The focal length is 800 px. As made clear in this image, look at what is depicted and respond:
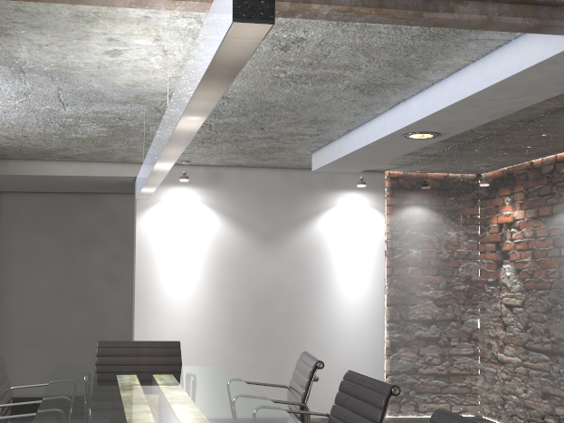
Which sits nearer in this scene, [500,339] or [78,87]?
[78,87]

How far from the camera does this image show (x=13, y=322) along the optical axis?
7.64 meters

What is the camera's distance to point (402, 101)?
4.38m

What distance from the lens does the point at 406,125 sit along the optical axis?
433 centimetres

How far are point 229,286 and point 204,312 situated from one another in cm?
30

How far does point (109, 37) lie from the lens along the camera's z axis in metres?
3.19

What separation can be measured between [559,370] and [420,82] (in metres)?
1.78

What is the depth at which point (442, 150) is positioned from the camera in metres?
6.02

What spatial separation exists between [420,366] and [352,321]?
0.89 m

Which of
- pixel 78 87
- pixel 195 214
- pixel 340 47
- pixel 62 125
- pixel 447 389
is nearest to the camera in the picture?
pixel 340 47

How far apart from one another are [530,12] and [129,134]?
313cm

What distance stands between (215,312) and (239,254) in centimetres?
53

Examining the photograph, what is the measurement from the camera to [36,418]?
2688 millimetres

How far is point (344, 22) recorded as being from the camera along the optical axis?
303 cm

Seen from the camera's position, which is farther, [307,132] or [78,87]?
[307,132]

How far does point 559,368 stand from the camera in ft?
14.7

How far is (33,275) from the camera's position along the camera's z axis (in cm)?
771

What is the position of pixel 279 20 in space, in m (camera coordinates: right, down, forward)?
(-0.01, -0.70, 2.99)

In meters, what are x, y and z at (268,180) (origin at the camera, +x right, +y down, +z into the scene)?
(-0.12, -0.26, 6.93)

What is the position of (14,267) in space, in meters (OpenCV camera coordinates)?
(-2.62, 0.55, 7.68)

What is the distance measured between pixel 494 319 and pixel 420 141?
1.27 metres

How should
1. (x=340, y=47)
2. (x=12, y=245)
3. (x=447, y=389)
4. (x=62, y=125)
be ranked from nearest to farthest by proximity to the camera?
(x=340, y=47) → (x=62, y=125) → (x=447, y=389) → (x=12, y=245)

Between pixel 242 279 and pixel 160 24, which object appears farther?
pixel 242 279
